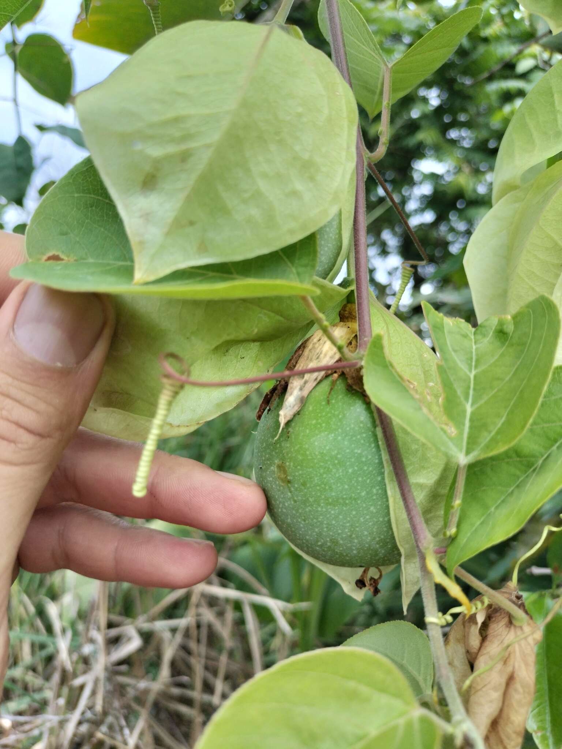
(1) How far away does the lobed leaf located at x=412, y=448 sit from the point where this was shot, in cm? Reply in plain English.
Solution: The z-distance from the camera to the lobed leaf located at x=412, y=448 is 27.3 centimetres.
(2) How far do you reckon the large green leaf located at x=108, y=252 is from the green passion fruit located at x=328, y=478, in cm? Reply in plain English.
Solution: The distance separating the large green leaf located at x=108, y=252 and the green passion fruit located at x=328, y=478 is roughly 9.0 centimetres.
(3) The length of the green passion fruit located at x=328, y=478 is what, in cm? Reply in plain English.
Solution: End to end, the green passion fruit located at x=328, y=478 spans about 5.3 centimetres.
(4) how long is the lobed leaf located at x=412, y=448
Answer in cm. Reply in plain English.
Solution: The actual length of the lobed leaf located at x=412, y=448 is close to 8.7 centimetres.
